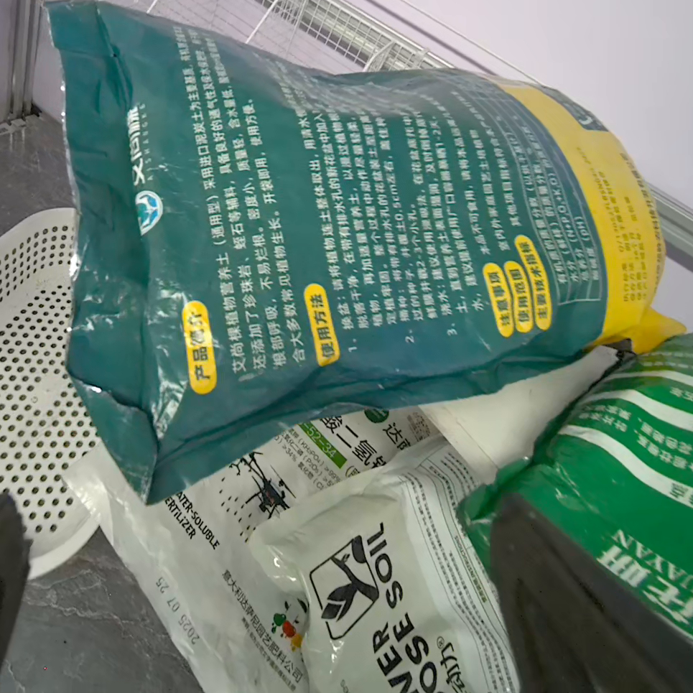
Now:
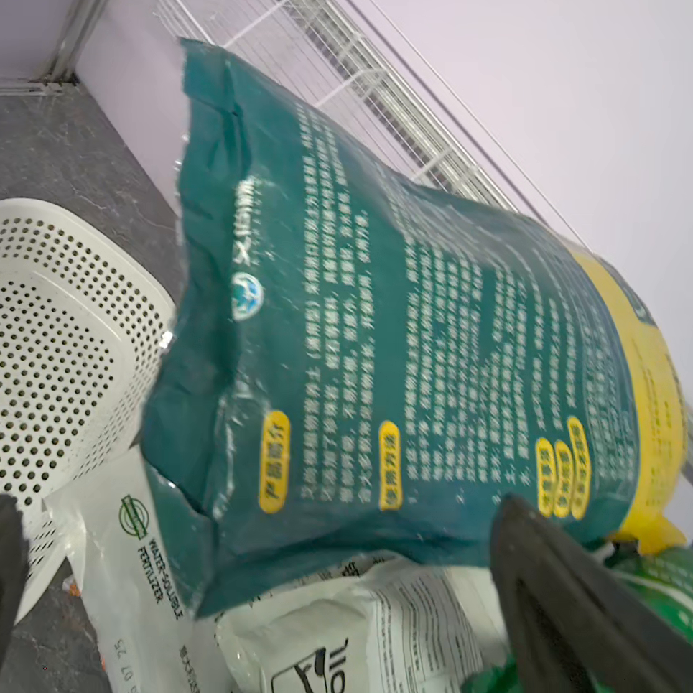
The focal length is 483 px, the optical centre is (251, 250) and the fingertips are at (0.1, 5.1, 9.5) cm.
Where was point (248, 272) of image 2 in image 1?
[146, 189]
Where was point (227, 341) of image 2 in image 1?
[141, 258]
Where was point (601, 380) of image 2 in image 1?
[544, 193]
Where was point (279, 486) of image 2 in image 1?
[208, 367]
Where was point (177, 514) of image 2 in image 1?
[106, 412]
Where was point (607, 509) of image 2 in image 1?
[580, 314]
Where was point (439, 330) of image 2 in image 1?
[350, 188]
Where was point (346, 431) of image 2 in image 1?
[267, 302]
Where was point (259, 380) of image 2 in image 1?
[172, 280]
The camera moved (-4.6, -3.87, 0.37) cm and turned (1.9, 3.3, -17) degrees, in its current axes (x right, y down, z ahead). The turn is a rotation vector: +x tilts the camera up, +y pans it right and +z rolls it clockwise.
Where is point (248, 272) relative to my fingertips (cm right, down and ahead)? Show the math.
Same point in image 1: (146, 189)
Lens distortion: small
Corrected for the turn = (146, 189) rotated by (-1.9, -3.3, 17) degrees = (138, 172)
Disparity in x = 138 - 248 = -110 px
Pixels from centre = 138 - 251 = -113 px
Depth = (focal length * move right - pixels from centre * move ahead) / disparity = (483 * (-4.6) - (-113) * 0.37) / (-110) = (-2221.8 - (-41.81)) / (-110) = -2179.99 / (-110) = 19.8 cm
Right of the camera = (x - centre x) * depth / focal length = (248 - 251) * 19.8 / 483 = -0.1 cm
Down from the camera = (y - centre y) * depth / focal length = (272 - 250) * 19.8 / 483 = 0.9 cm
From the fingertips = (right, down, depth) - fingertips = (-0.1, 0.9, 19.8) - (0.1, 5.1, 9.5) = (-0.2, -4.2, 10.3) cm
Would closing now pinch that exact spot? no
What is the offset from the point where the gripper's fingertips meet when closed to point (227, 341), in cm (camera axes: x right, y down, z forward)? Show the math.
Same point in image 1: (141, 258)
Lens distortion: small
Corrected for the turn = (141, 258) rotated by (-1.9, -3.3, 17) degrees = (112, 237)
Disparity in x = 112 - 227 = -115 px
Pixels from centre = 112 - 251 = -139 px
Depth = (focal length * move right - pixels from centre * move ahead) / disparity = (483 * (-4.6) - (-139) * 0.37) / (-115) = (-2221.8 - (-51.43)) / (-115) = -2170.37 / (-115) = 18.9 cm
Right of the camera ~ -1.0 cm
Down from the camera ~ 3.3 cm
From the fingertips = (right, down, depth) - fingertips = (-1.0, 3.3, 18.9) - (0.1, 5.1, 9.5) = (-1.1, -1.8, 9.4) cm
Would closing now pinch that exact spot? no
